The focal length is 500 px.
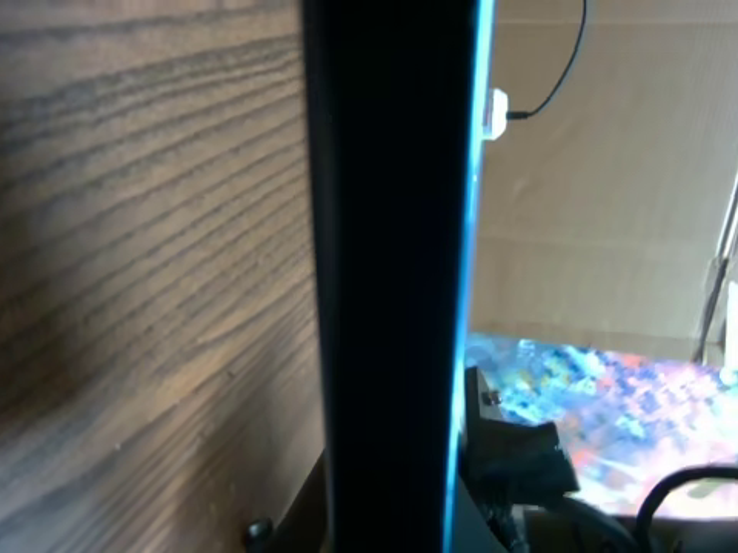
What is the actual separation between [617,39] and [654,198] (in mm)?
279

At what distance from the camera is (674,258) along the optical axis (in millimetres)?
895

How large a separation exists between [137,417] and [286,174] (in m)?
0.109

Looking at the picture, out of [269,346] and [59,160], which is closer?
[59,160]

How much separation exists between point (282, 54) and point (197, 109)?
58 millimetres

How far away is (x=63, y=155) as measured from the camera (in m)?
0.112

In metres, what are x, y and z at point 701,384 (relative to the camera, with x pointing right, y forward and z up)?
(0.679, 0.980, -0.221)

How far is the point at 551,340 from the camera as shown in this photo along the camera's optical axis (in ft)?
3.440

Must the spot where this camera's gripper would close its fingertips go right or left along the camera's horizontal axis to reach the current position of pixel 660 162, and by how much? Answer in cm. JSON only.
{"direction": "right", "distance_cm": 50.0}

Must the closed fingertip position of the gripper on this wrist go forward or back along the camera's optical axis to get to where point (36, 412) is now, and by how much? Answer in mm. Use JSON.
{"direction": "forward", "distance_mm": 17}

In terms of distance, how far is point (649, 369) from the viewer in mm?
1005

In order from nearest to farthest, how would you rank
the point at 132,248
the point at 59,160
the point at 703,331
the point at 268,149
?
1. the point at 59,160
2. the point at 132,248
3. the point at 268,149
4. the point at 703,331

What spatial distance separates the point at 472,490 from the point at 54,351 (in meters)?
0.120

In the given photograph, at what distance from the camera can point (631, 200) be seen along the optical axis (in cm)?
87.7

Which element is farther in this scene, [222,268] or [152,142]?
[222,268]

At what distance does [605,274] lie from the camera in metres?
0.949

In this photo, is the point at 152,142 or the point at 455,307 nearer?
the point at 455,307

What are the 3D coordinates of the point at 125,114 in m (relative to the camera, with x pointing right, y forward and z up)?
(-0.060, 0.126, 0.040)

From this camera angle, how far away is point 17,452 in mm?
109

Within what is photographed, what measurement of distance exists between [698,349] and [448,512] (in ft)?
3.635

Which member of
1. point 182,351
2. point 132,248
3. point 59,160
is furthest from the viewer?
point 182,351

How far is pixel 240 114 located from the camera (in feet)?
0.564

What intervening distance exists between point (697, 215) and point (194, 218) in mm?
944

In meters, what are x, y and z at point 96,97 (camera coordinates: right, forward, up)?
(-0.063, 0.118, 0.041)

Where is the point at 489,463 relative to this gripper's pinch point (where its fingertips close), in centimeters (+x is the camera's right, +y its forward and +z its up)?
(3.3, 5.6, -2.3)

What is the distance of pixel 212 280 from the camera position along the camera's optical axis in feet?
0.551

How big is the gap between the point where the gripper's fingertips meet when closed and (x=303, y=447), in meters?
0.173
